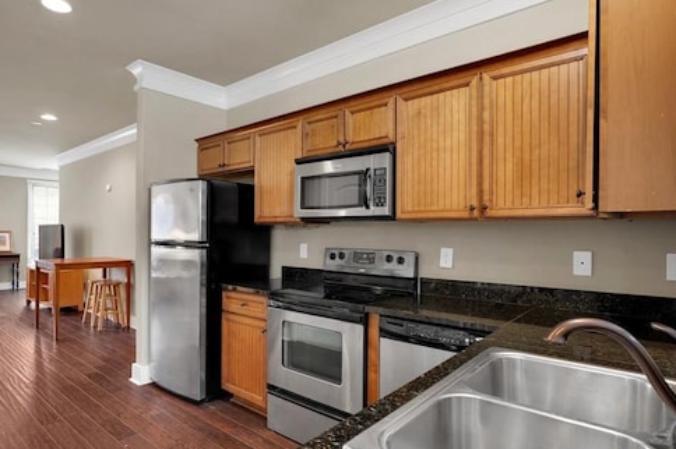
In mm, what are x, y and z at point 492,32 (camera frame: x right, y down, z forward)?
(872, -1090, 2477)

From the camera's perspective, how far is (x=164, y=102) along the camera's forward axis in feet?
11.8

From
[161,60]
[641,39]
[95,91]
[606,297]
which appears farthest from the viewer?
[95,91]

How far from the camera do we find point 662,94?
1452 millimetres

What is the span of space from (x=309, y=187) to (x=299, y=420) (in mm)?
1429

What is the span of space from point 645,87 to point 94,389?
394 cm

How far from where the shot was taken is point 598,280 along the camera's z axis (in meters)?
2.10

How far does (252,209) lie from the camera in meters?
3.37

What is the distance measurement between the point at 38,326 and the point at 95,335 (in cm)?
103

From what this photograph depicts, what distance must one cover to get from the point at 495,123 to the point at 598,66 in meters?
0.54

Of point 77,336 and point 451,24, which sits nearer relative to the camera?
point 451,24

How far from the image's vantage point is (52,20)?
270 centimetres

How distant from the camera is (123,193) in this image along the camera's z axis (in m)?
5.68

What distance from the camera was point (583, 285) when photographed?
84.1 inches

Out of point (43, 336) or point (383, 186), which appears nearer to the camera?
point (383, 186)

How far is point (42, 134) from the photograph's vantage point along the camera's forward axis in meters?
5.85

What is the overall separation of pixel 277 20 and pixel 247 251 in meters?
1.69

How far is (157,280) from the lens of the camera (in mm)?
3330

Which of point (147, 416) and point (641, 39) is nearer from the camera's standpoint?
point (641, 39)

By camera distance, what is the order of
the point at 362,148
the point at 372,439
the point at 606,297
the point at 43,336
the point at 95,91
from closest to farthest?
1. the point at 372,439
2. the point at 606,297
3. the point at 362,148
4. the point at 95,91
5. the point at 43,336

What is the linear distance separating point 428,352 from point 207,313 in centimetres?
173

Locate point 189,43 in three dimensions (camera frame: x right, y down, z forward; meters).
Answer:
(-1.08, -1.31, 3.05)

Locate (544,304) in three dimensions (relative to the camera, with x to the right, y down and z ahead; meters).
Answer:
(1.04, 0.41, 2.20)
